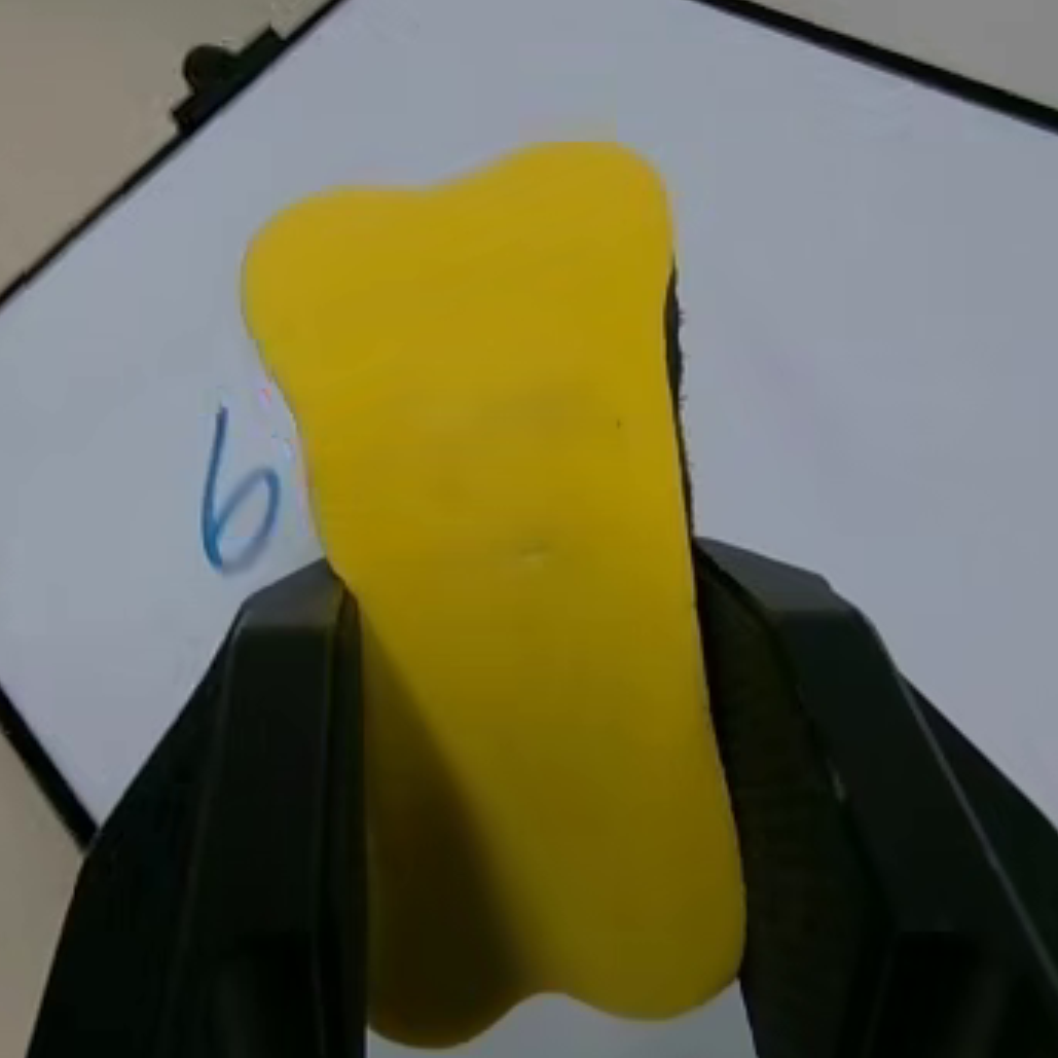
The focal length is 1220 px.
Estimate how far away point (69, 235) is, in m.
0.312
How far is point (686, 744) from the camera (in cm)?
8.2
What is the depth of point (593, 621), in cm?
8.3
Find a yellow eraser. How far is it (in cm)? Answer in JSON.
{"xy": [458, 334], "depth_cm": 9.4}
